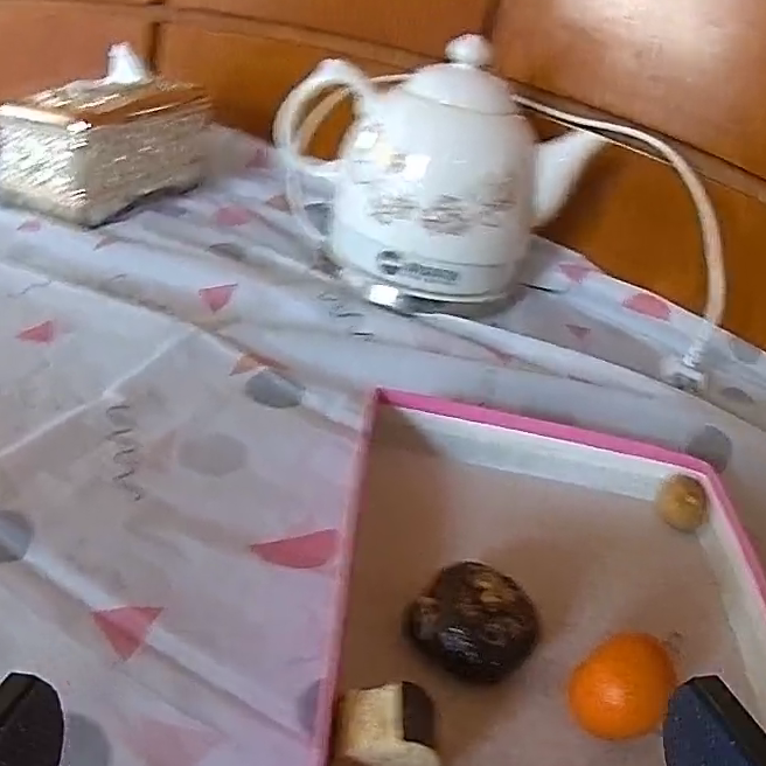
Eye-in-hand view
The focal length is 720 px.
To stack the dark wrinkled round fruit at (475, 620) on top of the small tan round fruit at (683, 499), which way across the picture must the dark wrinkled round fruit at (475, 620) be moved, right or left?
Right
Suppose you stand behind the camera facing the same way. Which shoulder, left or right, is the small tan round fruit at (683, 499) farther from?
Left
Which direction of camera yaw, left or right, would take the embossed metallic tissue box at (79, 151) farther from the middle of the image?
Right
